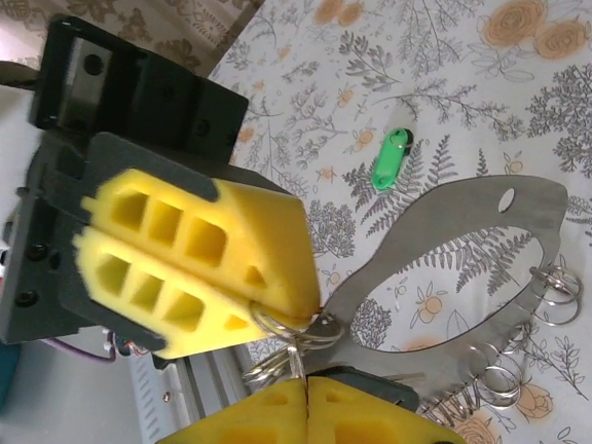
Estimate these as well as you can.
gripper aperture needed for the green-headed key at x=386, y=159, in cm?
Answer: 2.2 centimetres wide.
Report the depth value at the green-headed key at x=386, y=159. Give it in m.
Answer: Roughly 0.306 metres.
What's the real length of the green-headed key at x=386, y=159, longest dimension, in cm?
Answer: 5.0 centimetres.
